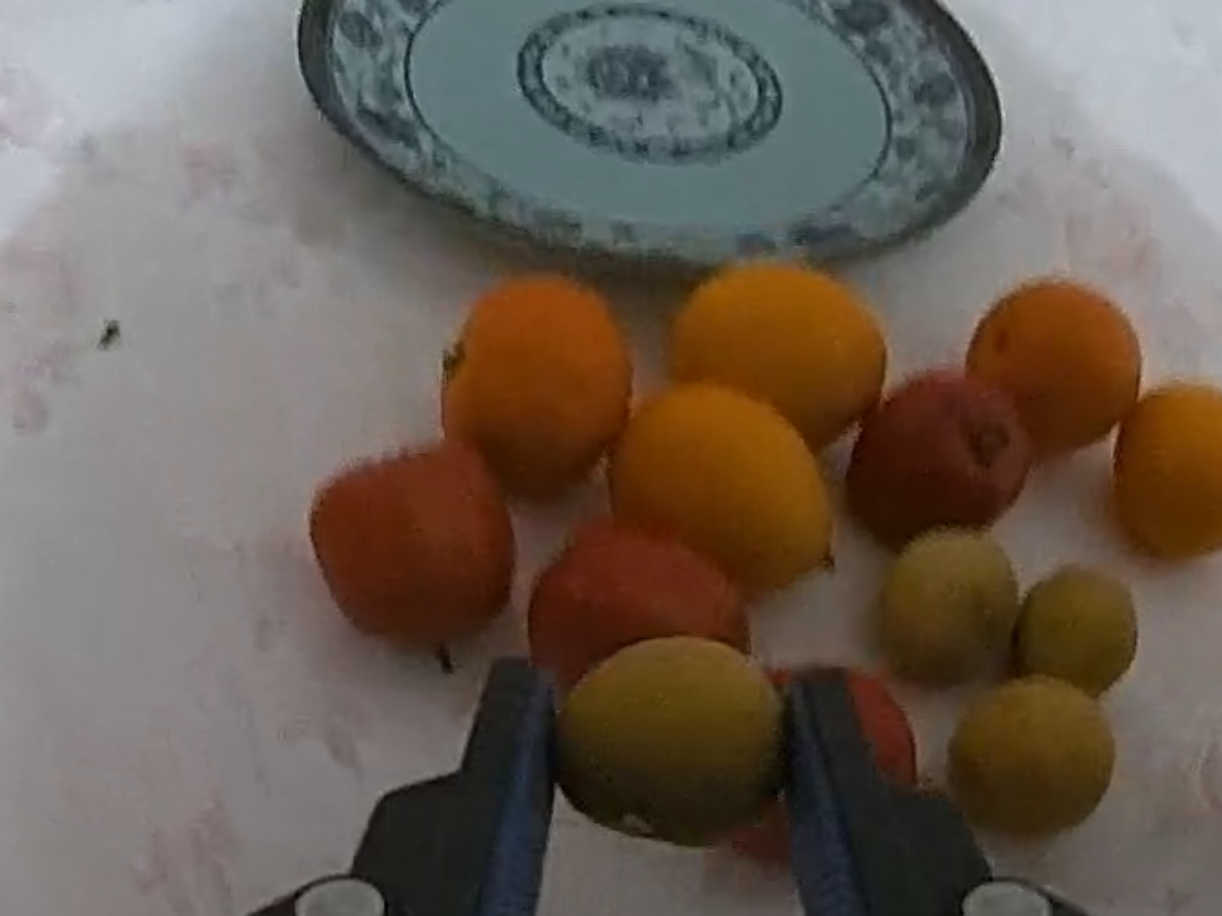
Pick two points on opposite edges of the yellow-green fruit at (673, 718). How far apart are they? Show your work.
Real size ~ 2.2 cm
Edge pixels: (658, 839), (683, 638)
Size in pixels = sqrt((683 - 658)**2 + (839 - 638)**2) = 203 px
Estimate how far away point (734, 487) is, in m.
0.174
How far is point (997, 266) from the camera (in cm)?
26.0
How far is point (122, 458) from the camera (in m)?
0.189
